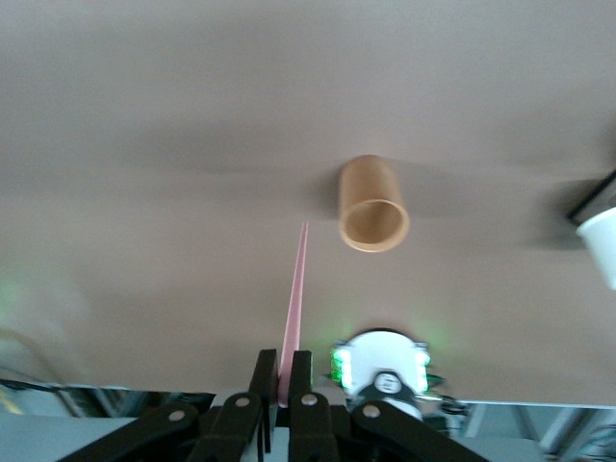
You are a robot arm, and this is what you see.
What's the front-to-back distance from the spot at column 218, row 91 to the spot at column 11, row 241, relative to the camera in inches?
Roughly 7 in

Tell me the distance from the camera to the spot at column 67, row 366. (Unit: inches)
Roughly 36 in

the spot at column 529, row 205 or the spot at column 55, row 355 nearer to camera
The spot at column 529, row 205

